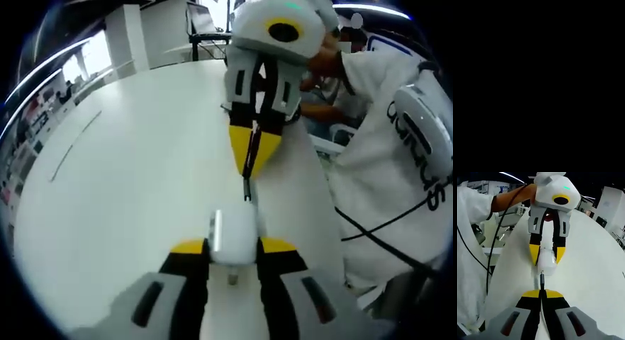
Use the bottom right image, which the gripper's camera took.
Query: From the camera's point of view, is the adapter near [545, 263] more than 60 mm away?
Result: yes
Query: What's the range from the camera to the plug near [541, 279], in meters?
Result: about 0.131 m
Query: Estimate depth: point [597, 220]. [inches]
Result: about 76.5 in
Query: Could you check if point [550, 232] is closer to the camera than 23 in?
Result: yes
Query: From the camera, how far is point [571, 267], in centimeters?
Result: about 19.1 cm
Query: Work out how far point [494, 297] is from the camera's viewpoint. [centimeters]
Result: about 10.7 cm
